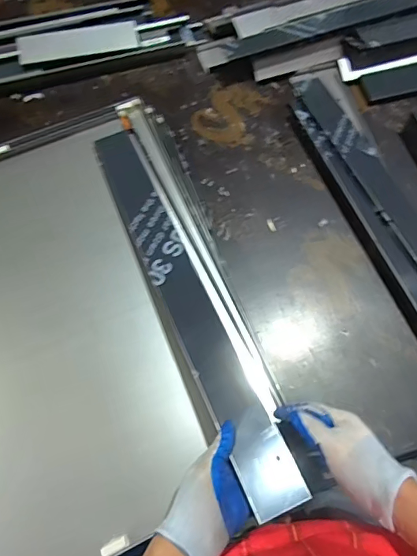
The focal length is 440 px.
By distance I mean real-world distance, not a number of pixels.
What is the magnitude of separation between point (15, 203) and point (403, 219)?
0.70 meters

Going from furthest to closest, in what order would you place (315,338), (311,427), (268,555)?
(315,338), (311,427), (268,555)

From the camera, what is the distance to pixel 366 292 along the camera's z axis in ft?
2.53

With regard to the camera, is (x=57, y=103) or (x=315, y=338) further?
(x=57, y=103)

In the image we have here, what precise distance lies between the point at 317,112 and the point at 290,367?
488mm

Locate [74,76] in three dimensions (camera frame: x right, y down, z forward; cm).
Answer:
(-28.1, -42.2, 91.5)

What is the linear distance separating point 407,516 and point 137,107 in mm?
764

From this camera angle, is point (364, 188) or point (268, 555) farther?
point (364, 188)

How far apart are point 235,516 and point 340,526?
0.411ft

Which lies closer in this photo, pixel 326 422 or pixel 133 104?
pixel 326 422

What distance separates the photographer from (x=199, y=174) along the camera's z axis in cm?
85.6

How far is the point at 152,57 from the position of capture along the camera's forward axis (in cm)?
94.0

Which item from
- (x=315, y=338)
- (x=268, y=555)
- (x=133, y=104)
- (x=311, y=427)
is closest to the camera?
(x=268, y=555)

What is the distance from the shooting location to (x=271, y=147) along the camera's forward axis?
88.0cm

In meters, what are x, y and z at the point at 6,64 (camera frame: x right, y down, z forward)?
(-0.411, -0.434, 0.891)

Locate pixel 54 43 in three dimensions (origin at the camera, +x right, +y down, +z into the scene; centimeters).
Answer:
(-31.6, -47.9, 89.5)

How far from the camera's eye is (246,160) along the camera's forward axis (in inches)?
34.29

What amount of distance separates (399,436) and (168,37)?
893 mm

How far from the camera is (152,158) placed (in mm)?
790

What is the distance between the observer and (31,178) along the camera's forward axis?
0.82 meters

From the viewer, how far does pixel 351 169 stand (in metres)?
0.81

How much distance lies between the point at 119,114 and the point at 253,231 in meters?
0.34

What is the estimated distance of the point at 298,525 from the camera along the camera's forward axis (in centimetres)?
52.5
